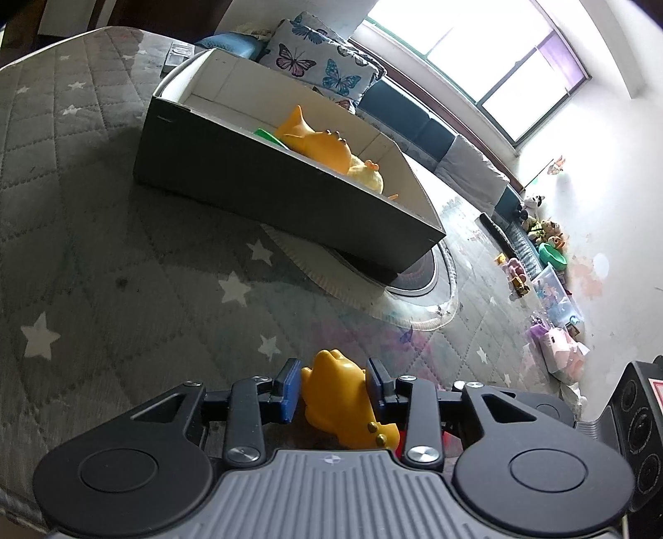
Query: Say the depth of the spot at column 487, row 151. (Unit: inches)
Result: 87in
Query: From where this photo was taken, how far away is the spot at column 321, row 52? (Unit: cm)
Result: 123cm
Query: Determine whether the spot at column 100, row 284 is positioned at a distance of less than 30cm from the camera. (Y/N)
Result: Y
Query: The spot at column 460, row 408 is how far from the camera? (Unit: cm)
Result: 9cm
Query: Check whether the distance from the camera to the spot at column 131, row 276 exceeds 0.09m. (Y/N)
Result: Y
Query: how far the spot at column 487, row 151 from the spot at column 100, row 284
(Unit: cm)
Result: 280cm
